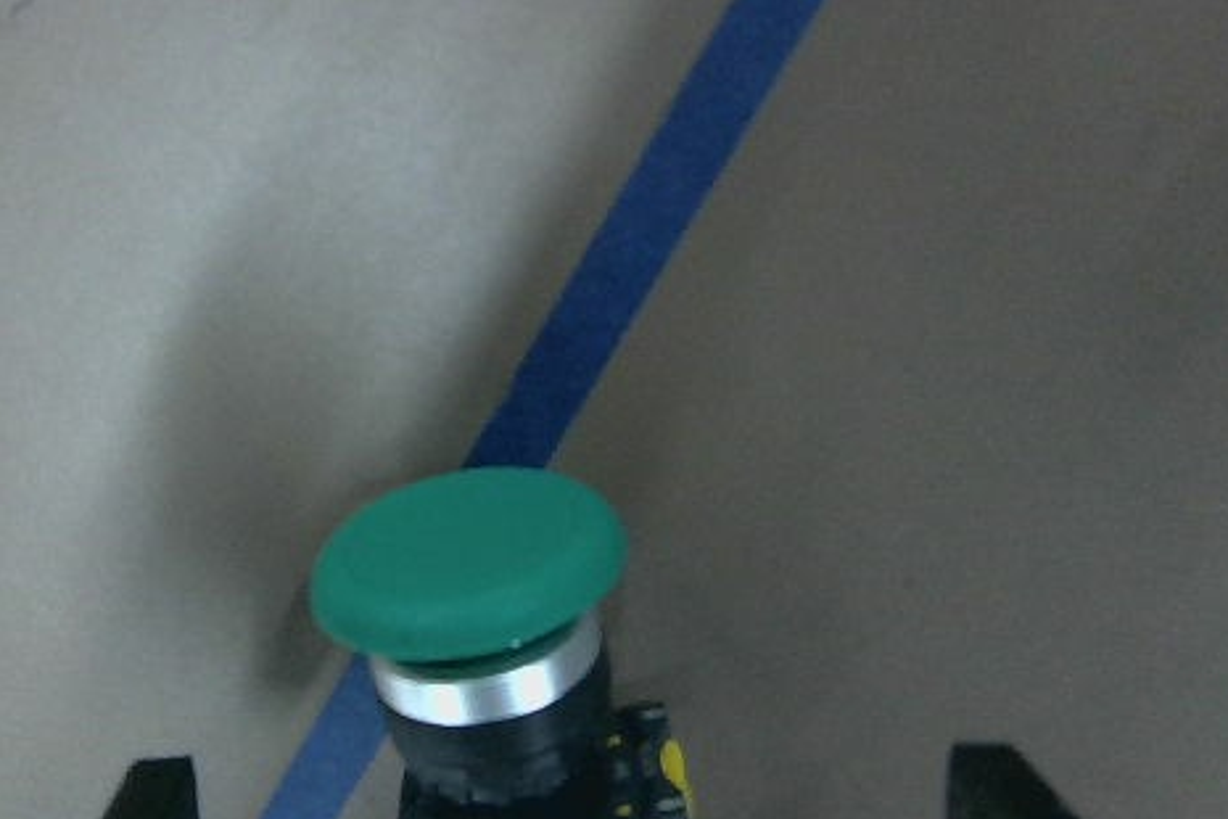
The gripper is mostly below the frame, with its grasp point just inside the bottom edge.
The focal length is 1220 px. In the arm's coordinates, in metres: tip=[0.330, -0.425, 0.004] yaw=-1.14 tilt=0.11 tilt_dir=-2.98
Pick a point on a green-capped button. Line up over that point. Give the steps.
Green-capped button: pixel (474, 561)
Where the gripper would land: (561, 779)
Error right in the image ≈ -0.011 m
Error up in the image ≈ 0.035 m
Image right, in the arm's axes = (cos(yaw), sin(yaw)) = (cos(-1.14), sin(-1.14)) = (0.418, -0.909)
Image up, in the arm's axes = (-sin(yaw), cos(yaw)) = (0.909, 0.418)
Move = error right × image right + error up × image up = -0.011 × (0.418, -0.909) + 0.035 × (0.909, 0.418) = (0.027, 0.025) m
Target = tip + move = (0.330, -0.425) + (0.027, 0.025) = (0.357, -0.400) m
Distance to move = √(0.027² + 0.025²) = 0.037 m
Lined up before moving (within 0.02 m)? 0.037 ≥ 0.02, so no
